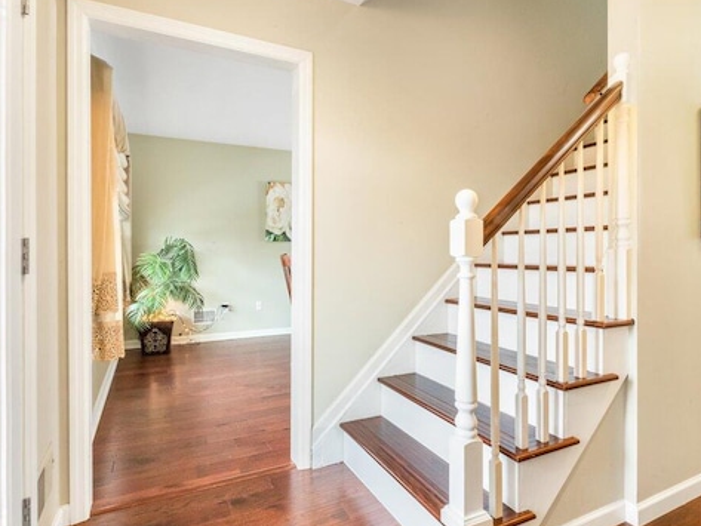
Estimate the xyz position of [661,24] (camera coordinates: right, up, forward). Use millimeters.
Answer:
(1309, 1005, 1597)

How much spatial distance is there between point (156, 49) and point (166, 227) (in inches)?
102

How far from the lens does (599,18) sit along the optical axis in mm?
3053

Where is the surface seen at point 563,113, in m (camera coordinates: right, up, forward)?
(1.57, 1.11, 2.85)

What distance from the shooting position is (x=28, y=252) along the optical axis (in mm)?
1270

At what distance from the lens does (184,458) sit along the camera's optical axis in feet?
7.19

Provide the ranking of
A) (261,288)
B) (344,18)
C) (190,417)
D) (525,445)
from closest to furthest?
(525,445)
(344,18)
(190,417)
(261,288)

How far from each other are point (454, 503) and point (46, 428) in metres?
1.43

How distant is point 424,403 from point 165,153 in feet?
15.2

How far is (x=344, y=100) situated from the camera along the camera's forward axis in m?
2.08

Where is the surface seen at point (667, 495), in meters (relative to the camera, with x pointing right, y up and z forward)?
(1.34, -0.98, 1.67)

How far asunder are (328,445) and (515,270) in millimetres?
1340

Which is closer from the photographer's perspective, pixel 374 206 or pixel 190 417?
pixel 374 206

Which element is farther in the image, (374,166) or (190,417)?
(190,417)

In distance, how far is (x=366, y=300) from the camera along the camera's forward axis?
2.18 metres

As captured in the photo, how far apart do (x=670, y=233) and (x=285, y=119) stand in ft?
12.0

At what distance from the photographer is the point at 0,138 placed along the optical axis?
1115mm

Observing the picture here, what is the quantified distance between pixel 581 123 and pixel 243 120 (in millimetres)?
3692

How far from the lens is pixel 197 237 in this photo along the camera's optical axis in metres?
5.18

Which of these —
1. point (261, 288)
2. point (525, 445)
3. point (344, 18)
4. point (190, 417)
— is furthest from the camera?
point (261, 288)

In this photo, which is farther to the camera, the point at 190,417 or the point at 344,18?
the point at 190,417

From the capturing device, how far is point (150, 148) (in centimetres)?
499

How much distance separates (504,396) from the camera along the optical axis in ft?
5.39
